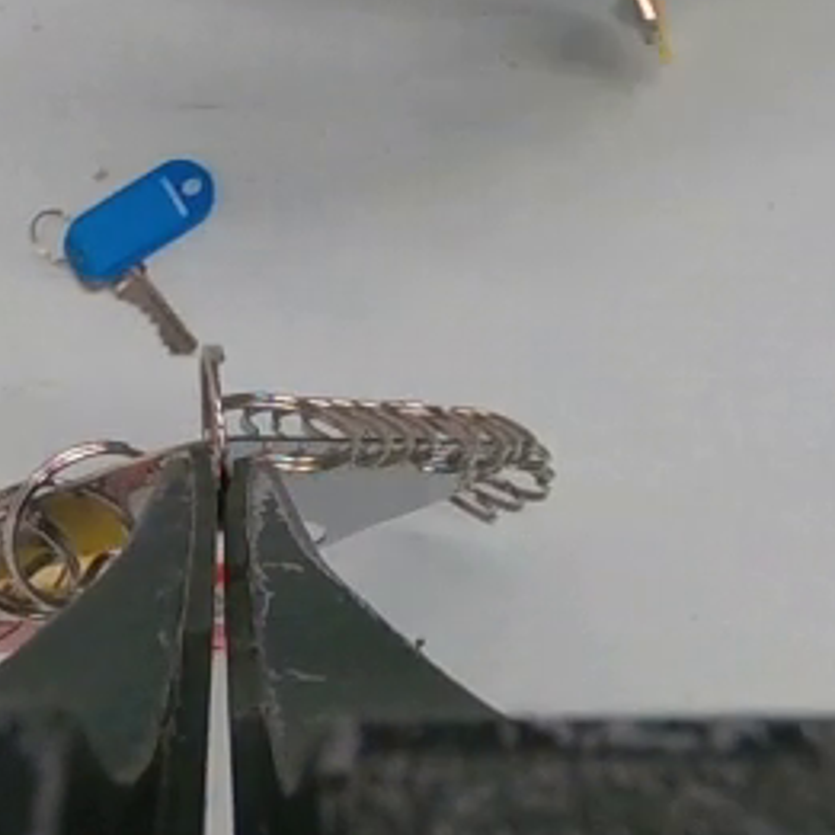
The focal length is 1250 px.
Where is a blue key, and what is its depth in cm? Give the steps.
Pixel: (171, 199)
Opposite edges: (70, 266), (208, 174)
Size in the image = sqrt((208 - 70)^2 + (266 - 174)^2) = 166 px
Physical size ≈ 4.9 cm
Distance from the camera = focal length * physical size / size in the image = 1250 * 4.9 / 166 = 36.9 cm
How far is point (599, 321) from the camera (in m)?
0.331
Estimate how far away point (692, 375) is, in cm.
32.2
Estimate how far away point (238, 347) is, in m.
0.355
